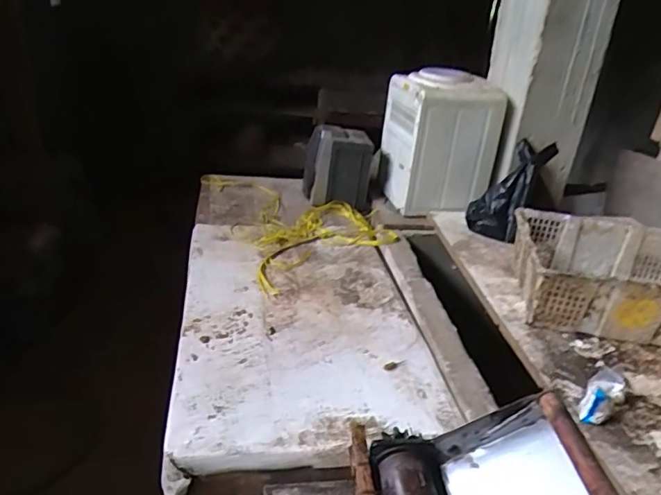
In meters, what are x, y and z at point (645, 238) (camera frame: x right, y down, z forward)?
(0.855, -0.025, 1.394)

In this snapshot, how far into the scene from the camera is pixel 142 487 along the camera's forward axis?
131.3 cm

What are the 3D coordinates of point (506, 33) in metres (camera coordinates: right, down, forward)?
(0.586, -0.713, 1.710)

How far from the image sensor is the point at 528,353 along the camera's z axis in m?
1.11

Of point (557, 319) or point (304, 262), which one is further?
point (304, 262)

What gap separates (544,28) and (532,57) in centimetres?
8.8

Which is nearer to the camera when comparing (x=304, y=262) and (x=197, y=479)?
(x=197, y=479)

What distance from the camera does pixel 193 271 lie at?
1.39 m

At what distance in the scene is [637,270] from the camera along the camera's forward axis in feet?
4.70

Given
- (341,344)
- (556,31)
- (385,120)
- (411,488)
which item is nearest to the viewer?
(411,488)

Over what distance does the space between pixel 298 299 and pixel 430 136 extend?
70.5 cm

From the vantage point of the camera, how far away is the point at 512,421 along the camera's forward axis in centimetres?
56.0

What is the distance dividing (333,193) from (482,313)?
0.71m

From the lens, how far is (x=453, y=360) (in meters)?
1.11

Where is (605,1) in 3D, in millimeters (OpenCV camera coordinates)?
(814, -732, 1523)

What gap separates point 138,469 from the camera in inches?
52.73

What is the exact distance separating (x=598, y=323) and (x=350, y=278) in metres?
0.61

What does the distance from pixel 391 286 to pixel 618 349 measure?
0.55 m

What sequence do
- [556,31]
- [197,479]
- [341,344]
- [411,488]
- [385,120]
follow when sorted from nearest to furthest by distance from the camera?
[411,488], [197,479], [341,344], [556,31], [385,120]

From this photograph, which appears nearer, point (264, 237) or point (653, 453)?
point (653, 453)

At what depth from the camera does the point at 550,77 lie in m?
1.61

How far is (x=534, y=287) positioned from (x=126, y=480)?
112.1cm

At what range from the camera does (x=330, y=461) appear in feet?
2.91
